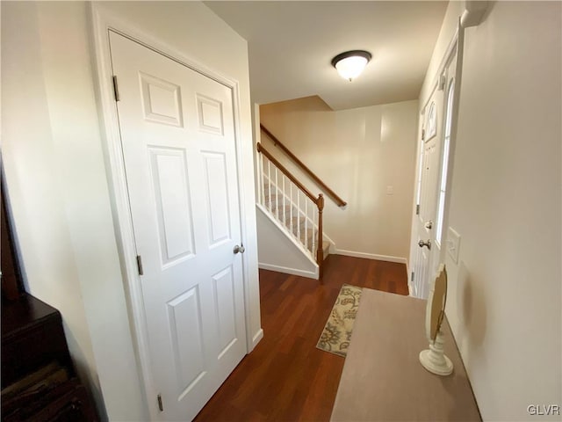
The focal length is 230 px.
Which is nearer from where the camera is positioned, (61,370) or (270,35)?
(61,370)

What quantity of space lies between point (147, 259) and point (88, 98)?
2.18 feet

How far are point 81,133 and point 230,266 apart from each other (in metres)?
1.06

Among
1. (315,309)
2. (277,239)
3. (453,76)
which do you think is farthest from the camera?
(277,239)

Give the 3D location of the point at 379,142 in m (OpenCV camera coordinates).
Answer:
(1.45, -1.00, 3.39)

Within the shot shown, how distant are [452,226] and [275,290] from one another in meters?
2.12

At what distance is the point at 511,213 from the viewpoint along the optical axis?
551 millimetres

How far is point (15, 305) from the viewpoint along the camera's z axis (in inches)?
40.3

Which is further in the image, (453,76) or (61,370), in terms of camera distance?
(453,76)

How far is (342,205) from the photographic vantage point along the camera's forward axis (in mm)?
3746

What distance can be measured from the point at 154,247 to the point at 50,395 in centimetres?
61

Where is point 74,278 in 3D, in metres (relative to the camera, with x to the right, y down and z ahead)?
(-0.76, 0.25, 0.84)

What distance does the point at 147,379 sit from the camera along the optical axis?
1066 mm

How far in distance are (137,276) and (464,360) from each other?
4.27 ft

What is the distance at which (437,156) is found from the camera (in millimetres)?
1523

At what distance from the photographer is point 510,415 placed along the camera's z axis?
52cm

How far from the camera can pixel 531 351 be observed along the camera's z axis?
1.49 feet

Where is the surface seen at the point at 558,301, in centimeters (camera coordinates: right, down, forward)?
(47, 15, 39)

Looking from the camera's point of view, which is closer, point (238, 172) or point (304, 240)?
point (238, 172)

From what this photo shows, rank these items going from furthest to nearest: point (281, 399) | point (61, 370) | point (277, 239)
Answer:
point (277, 239)
point (281, 399)
point (61, 370)

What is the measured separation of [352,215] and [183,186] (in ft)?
10.0

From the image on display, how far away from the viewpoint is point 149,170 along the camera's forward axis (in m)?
1.02

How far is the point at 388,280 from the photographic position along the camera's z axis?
9.80 feet
